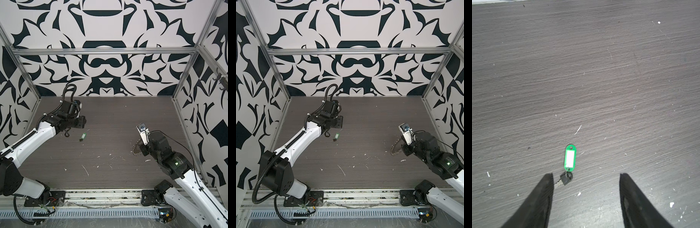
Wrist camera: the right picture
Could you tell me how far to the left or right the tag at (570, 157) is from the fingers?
Left by 2.7 centimeters.
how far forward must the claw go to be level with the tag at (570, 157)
About 12.7 centimeters.
